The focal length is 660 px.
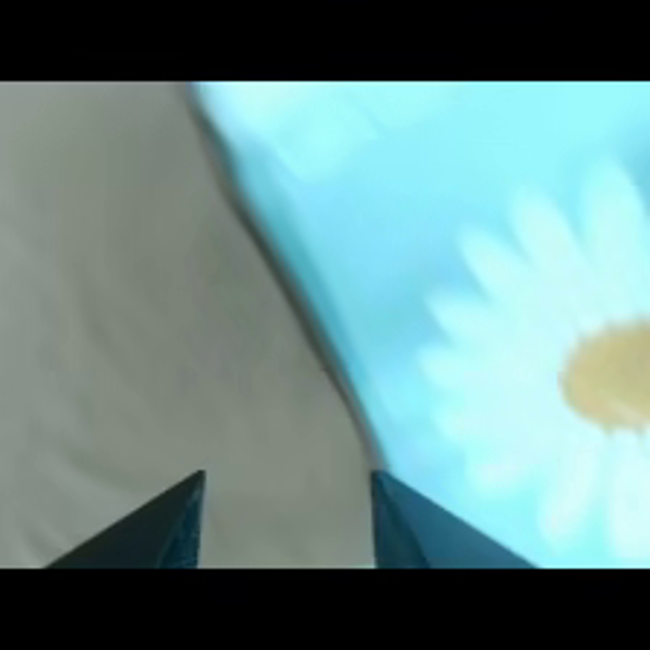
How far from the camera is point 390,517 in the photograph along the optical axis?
6.79 inches

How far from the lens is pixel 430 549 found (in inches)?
5.64

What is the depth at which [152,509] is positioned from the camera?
162mm

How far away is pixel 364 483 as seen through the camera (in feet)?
0.93

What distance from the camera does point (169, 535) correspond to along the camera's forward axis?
0.15 metres
